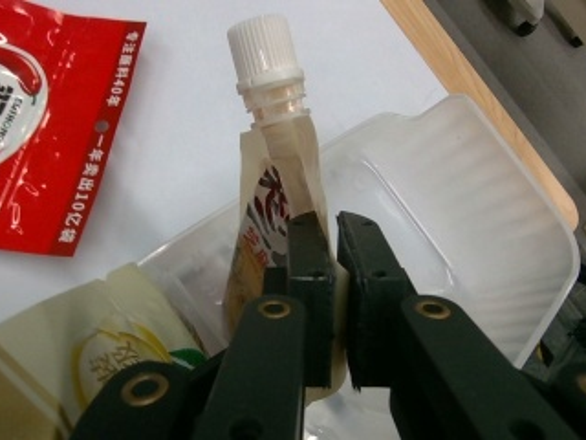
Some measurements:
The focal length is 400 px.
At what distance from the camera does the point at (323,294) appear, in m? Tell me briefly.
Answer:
The camera is separated from the point at (323,294) by 0.076 metres.
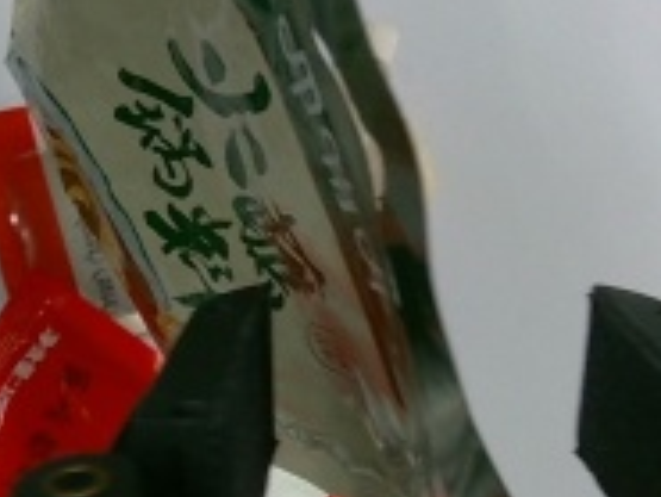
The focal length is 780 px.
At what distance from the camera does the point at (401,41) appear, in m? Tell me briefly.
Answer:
The camera is separated from the point at (401,41) by 0.337 metres.
